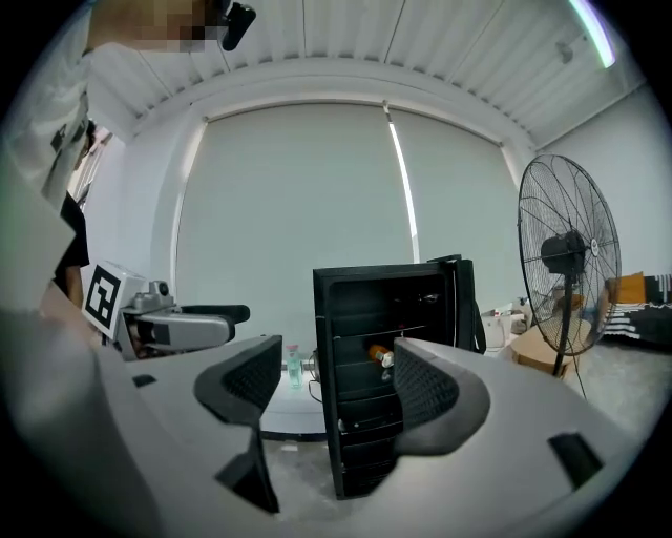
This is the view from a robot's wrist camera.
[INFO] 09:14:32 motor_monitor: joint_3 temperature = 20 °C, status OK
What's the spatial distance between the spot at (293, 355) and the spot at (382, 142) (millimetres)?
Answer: 1683 millimetres
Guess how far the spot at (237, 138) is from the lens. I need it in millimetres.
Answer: 1009 millimetres
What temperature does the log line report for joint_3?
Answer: The log reports 20 °C for joint_3.
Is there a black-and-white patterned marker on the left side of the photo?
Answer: Yes, there is a black-and-white marker on a white cube at the left.
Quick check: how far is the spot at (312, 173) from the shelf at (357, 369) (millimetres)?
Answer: 1193 millimetres
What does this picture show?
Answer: A wide-angle view past a gripper's jaws shows a room with an open black cabinet, a large fan, pale blinds and another gripper-like device with a patterned marker cube.
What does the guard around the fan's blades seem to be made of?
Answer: It seems to be made of metal wire.
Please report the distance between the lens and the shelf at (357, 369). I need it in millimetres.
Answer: 593 millimetres
